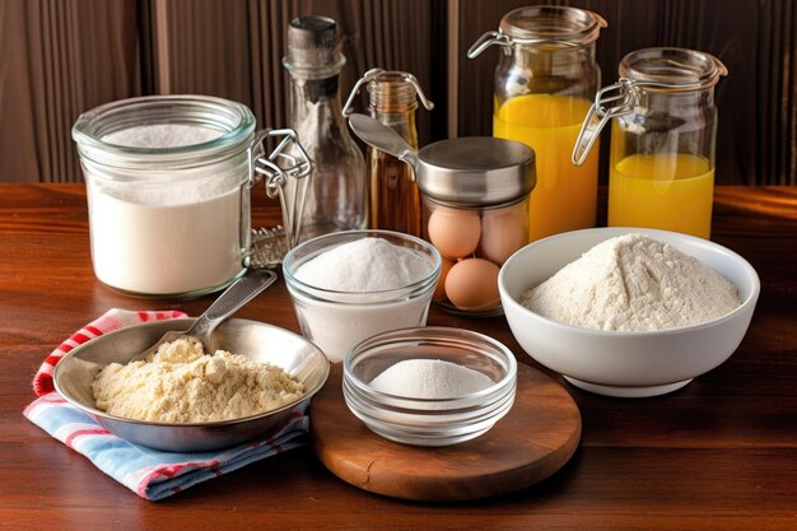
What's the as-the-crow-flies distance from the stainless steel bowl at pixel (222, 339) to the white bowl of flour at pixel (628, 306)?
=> It's about 0.31m.
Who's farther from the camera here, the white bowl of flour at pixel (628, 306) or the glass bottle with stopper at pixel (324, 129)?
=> The glass bottle with stopper is further away.
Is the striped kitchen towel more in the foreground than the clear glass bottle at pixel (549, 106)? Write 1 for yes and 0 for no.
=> 1
